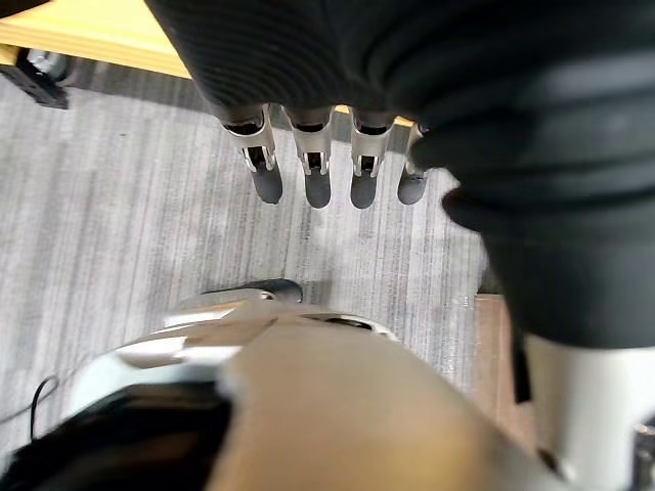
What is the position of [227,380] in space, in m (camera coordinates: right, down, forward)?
(-0.030, 0.034, 0.085)

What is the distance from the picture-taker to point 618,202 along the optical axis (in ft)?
0.147

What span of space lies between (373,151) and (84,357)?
0.583 metres

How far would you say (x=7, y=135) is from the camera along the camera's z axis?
49.8 cm

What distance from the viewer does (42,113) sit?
1.678 feet

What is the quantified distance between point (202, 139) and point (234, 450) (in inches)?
23.10

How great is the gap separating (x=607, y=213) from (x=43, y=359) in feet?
2.253

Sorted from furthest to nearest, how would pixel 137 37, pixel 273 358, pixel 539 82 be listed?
pixel 137 37 > pixel 273 358 > pixel 539 82

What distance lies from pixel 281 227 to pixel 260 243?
4.8 centimetres

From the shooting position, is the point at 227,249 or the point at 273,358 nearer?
the point at 273,358

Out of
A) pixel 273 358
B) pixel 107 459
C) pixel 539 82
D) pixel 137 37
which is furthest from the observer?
pixel 137 37

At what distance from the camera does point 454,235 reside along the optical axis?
622 millimetres

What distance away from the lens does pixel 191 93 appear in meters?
0.553

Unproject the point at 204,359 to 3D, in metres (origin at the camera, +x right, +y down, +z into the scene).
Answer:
(-0.042, 0.033, 0.097)

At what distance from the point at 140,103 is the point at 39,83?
0.140 meters

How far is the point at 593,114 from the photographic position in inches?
1.64

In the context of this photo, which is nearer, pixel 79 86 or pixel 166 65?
pixel 166 65

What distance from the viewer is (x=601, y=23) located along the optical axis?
38 mm

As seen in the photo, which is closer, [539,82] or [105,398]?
[539,82]

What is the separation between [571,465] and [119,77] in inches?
28.64

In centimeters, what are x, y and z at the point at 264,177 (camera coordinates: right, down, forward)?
(-3.7, -3.9, 15.7)

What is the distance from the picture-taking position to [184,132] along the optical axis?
0.544m

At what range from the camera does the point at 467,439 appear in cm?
8.2
